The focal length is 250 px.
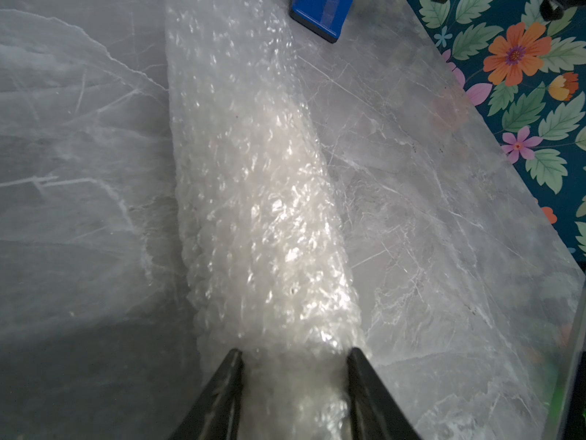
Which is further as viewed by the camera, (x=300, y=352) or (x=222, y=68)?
(x=222, y=68)

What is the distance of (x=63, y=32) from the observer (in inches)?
5.93

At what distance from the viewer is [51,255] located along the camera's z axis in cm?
11.3

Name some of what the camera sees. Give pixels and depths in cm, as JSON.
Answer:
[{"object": "bubble wrap", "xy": [263, 191], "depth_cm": 10.2}]

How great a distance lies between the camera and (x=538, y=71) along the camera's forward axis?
402mm

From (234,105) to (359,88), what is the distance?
0.674ft

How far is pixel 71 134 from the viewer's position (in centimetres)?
13.4

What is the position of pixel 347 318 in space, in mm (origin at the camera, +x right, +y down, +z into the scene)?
(21, 36, 96)

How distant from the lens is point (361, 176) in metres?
0.223

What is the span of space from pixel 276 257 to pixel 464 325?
0.212 meters

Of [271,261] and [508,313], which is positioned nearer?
[271,261]

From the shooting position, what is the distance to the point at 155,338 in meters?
0.118

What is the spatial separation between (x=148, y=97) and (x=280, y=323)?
15.5 cm

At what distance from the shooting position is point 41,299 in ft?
0.351

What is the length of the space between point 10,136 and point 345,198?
199 mm

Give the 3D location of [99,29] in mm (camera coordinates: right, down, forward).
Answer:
(-123, -114, 161)

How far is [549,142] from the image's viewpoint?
1.359ft

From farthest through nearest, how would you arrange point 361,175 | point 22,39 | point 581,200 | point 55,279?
point 581,200, point 361,175, point 22,39, point 55,279
